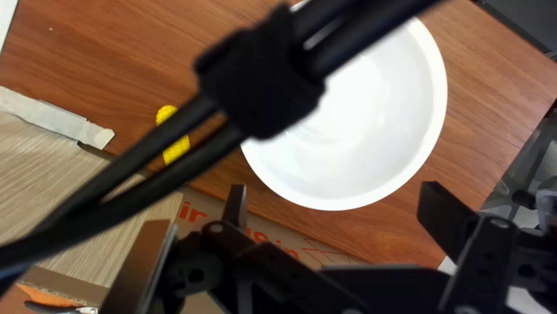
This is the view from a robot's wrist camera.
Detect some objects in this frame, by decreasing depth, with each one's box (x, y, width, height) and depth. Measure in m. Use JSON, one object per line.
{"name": "cardboard box", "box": [20, 188, 344, 126], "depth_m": 0.364}
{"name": "white bowl", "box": [242, 18, 205, 193], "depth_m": 0.363}

